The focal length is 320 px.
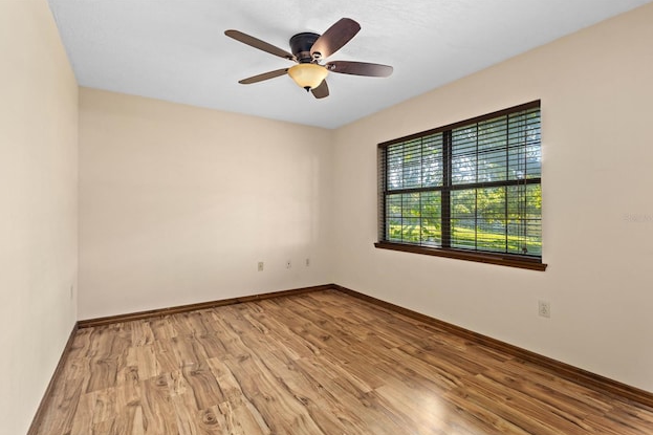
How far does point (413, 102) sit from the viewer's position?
3630 millimetres

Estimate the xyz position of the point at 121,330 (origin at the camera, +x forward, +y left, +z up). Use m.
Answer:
(3.20, 2.03, -1.12)

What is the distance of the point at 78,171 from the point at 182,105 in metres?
1.29

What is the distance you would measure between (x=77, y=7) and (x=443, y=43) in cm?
248

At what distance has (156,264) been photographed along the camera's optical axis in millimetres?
3653

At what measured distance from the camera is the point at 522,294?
103 inches

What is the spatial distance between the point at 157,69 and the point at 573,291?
150 inches

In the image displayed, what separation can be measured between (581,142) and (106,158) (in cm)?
426

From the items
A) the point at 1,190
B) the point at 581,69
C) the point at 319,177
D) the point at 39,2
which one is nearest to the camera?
the point at 1,190

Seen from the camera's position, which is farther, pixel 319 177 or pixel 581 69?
pixel 319 177

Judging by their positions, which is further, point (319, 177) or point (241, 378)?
point (319, 177)

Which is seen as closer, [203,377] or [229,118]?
[203,377]

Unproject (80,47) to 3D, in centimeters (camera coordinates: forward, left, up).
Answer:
(251, 191, 131)

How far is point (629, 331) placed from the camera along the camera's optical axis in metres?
2.07

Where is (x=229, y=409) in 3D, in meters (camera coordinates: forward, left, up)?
(1.92, 0.58, -1.14)

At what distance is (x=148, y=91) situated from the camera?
341 centimetres

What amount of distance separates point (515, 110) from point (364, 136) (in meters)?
2.00

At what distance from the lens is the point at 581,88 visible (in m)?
2.30

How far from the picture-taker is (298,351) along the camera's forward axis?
271 centimetres

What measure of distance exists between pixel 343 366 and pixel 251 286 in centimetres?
214

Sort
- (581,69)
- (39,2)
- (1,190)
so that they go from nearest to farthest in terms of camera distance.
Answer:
(1,190), (39,2), (581,69)

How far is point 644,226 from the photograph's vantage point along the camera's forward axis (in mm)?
2020

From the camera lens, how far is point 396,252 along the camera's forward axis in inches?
153
